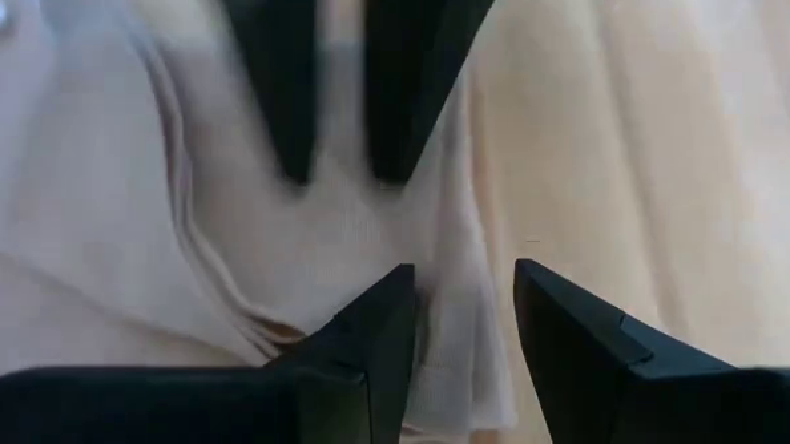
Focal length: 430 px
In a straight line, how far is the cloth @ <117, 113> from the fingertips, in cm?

11.6

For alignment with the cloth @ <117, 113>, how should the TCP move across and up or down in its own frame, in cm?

left: 10.4 / up: 3.8

